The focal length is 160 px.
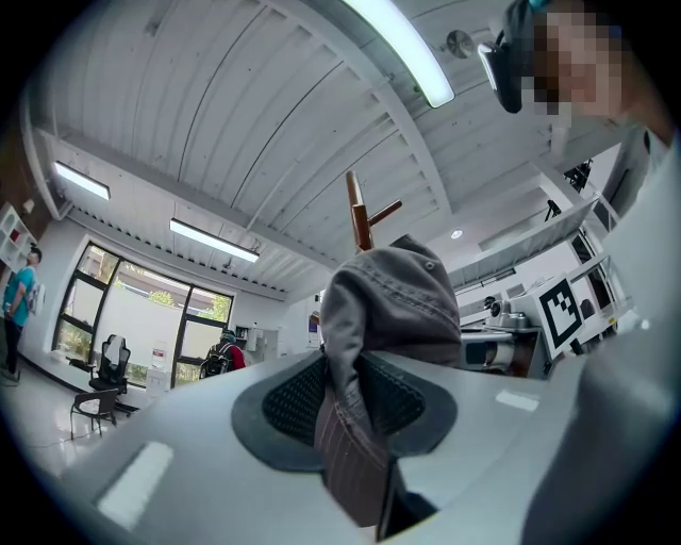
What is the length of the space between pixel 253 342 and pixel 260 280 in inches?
57.16

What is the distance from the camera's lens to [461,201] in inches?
69.01

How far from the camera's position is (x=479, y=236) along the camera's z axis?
2.045 m

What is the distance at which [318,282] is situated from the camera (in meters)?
3.299

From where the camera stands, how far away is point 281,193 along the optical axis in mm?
1650

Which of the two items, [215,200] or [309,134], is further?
[215,200]

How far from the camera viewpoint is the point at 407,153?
1.321 meters

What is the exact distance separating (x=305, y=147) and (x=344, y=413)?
1739 mm

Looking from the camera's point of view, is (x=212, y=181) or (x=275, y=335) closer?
(x=212, y=181)

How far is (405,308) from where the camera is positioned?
0.108 meters

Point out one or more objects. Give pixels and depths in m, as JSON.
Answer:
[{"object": "cap", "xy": [388, 310], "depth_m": 0.107}]

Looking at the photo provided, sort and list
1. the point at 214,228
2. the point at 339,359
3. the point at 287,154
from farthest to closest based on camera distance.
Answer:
the point at 214,228
the point at 287,154
the point at 339,359

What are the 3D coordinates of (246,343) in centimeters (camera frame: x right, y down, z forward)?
(-191.7, 144.0, 279.8)

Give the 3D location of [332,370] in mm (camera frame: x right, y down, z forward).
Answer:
(-6, 67, 98)

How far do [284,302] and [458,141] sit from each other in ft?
15.057

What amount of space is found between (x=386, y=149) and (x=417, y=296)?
1.726m

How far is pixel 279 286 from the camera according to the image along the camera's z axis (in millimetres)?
3882

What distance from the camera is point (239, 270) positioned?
3.135 metres
